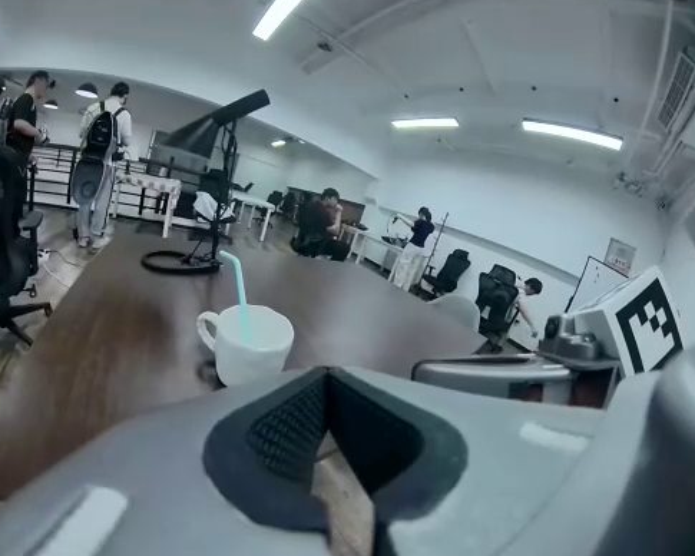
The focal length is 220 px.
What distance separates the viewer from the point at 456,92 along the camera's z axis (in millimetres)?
2449

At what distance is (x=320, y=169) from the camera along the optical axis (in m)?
4.859

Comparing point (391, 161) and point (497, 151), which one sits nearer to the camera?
point (497, 151)

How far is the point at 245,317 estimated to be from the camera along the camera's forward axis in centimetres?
26.6

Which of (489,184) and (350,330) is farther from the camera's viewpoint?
(489,184)

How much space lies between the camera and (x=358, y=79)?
2.841 meters

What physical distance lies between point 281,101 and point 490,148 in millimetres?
3799

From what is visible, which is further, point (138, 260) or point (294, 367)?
point (138, 260)

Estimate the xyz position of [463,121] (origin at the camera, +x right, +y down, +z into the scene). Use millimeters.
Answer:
(2067, -2628, 2990)

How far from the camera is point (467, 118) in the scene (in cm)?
286.7

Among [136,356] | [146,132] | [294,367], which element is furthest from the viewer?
[146,132]

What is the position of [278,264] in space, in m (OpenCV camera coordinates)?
(-0.255, -0.049, 0.776)

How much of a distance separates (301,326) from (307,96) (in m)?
4.386

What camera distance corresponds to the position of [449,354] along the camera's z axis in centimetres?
56.2

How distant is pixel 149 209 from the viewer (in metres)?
2.548

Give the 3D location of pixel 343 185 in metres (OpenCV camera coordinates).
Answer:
(-0.079, -2.326, 5.154)

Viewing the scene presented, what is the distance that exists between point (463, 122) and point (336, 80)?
236.9 cm

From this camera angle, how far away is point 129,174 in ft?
5.251

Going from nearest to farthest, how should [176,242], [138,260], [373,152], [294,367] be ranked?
[294,367], [138,260], [176,242], [373,152]

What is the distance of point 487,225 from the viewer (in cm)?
344.2

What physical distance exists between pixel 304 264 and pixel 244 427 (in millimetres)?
855

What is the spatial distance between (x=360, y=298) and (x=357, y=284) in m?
0.149

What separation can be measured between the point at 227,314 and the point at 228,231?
152.43 inches
